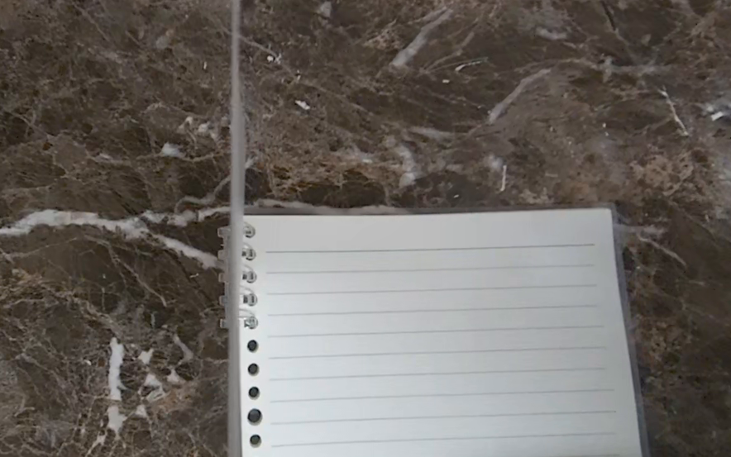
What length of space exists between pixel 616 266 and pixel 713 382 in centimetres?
6.4

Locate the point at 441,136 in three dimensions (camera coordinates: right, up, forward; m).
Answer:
(0.034, 0.042, 0.293)

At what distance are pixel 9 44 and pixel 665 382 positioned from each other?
34.8 cm

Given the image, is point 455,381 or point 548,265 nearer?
point 455,381

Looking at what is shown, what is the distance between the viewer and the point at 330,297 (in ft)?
0.863

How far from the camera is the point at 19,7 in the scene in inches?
9.88

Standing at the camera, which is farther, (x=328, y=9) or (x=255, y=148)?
(x=328, y=9)

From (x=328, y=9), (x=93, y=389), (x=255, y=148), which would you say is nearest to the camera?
(x=93, y=389)

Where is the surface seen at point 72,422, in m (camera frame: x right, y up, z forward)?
(-0.130, -0.082, 0.224)

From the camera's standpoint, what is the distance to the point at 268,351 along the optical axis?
0.822 ft

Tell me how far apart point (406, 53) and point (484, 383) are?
154 mm

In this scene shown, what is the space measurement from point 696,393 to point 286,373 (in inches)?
7.42

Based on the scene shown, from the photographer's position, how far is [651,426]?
0.291 metres

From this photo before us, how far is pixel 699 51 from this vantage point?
1.098 feet

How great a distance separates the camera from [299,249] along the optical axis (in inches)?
10.38

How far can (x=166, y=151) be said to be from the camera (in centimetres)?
25.7

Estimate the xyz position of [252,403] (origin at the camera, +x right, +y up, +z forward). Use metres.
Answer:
(-0.052, -0.074, 0.244)

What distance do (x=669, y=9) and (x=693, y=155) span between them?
73 millimetres

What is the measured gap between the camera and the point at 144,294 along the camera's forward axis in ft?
0.795

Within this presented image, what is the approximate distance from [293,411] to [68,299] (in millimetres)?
115

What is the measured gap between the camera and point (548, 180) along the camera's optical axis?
11.87 inches

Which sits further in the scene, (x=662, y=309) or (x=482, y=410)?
(x=662, y=309)

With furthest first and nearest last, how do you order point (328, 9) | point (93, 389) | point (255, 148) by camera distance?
point (328, 9) → point (255, 148) → point (93, 389)
